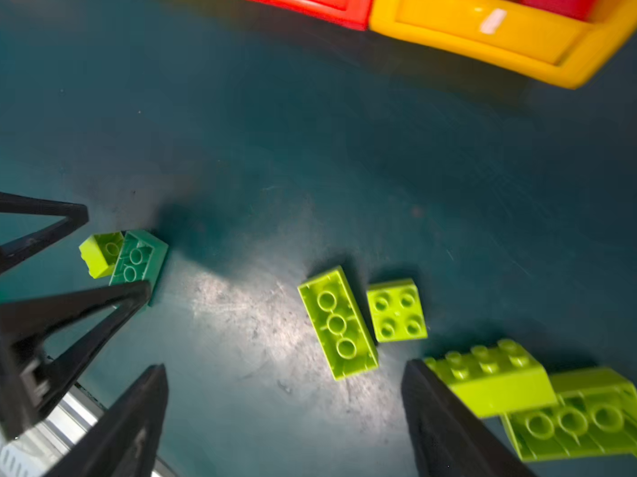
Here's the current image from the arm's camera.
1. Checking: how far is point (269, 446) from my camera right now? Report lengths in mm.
254 millimeters
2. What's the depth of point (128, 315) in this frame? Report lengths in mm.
172 millimeters
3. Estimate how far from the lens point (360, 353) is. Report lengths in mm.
227 millimeters
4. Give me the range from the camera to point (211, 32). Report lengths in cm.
24.0 centimeters
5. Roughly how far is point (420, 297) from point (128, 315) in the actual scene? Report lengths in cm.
19.6 centimeters
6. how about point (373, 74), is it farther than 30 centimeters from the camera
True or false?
false
